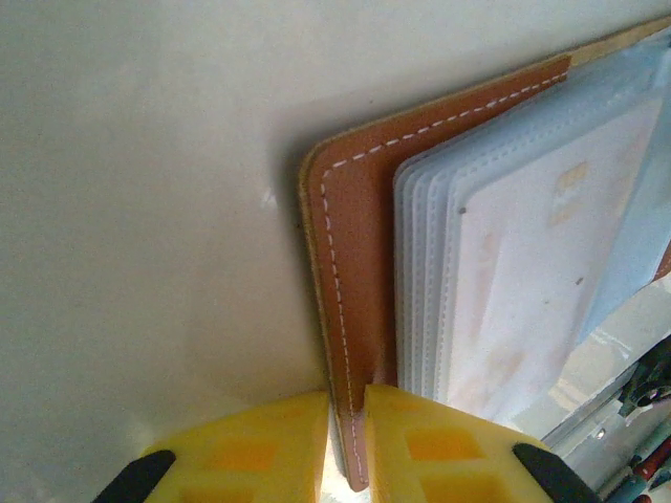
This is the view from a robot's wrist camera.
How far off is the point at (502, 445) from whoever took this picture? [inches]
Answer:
Approximately 2.5 inches.
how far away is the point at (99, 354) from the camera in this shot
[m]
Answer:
Estimated at 0.054 metres.
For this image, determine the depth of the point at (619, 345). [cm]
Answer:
The camera is 24.5 centimetres from the point at (619, 345).
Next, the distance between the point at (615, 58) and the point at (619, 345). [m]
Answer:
They're about 0.220 metres apart.
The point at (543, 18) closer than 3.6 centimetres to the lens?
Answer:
No
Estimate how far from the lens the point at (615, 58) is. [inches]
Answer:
Around 3.2 inches.
